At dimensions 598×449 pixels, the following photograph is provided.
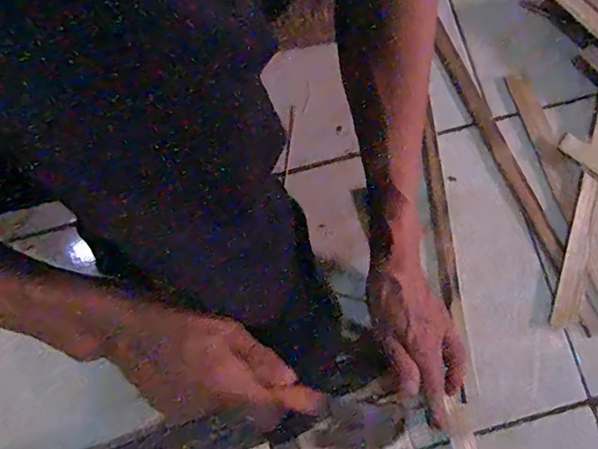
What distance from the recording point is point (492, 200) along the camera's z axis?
1.604 ft

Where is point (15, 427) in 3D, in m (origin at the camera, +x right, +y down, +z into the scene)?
(-0.262, 0.190, 0.523)

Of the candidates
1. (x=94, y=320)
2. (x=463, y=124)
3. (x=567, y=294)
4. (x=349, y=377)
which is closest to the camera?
(x=94, y=320)

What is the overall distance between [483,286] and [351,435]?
18.8cm

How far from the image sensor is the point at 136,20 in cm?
35.9

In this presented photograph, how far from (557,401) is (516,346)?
6.3 cm

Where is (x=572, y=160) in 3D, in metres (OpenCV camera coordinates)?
(0.293, -0.068, 0.476)

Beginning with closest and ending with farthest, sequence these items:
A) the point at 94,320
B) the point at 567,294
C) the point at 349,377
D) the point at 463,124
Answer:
the point at 94,320
the point at 349,377
the point at 567,294
the point at 463,124

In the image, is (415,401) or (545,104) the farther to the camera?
(545,104)

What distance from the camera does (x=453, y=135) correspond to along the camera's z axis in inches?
19.85

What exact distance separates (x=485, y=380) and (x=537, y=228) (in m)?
0.162

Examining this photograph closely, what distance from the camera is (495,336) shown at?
0.458m

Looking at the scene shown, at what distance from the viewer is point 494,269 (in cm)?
47.1

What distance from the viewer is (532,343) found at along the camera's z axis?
45.5 cm

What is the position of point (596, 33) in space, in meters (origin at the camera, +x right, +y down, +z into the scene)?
(0.328, -0.210, 0.478)

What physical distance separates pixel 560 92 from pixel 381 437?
395 millimetres

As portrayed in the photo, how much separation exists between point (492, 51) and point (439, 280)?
0.266 m

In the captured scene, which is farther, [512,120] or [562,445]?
[512,120]

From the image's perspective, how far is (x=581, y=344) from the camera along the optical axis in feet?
1.461

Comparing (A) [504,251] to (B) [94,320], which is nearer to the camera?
(B) [94,320]

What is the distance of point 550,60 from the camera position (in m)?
0.496

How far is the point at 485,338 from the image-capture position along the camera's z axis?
0.459 metres

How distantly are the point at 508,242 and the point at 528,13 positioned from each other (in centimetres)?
26.9
